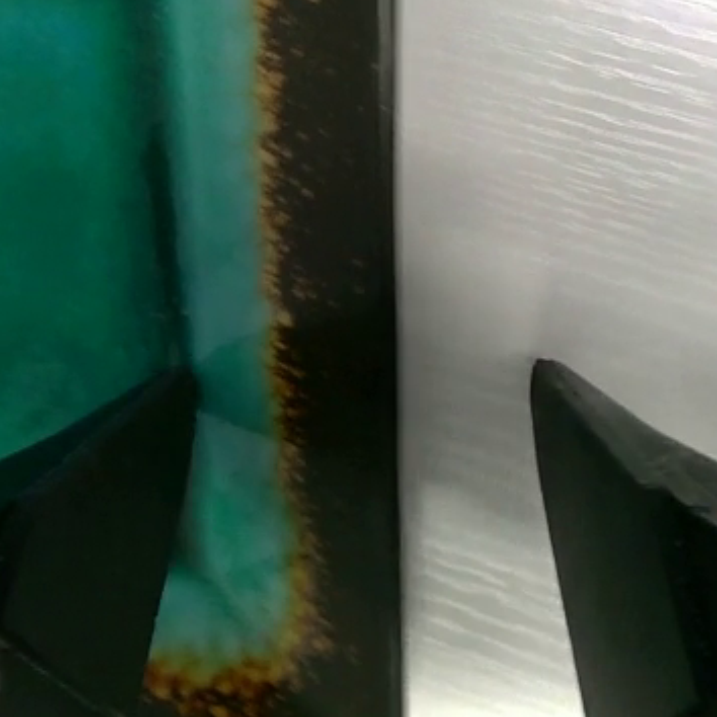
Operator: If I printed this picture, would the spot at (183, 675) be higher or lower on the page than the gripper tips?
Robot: lower
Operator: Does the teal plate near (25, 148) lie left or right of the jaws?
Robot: left
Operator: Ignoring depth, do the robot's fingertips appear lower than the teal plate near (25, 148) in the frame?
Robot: yes
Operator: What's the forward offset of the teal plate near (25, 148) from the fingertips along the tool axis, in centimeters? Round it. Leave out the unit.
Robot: 3
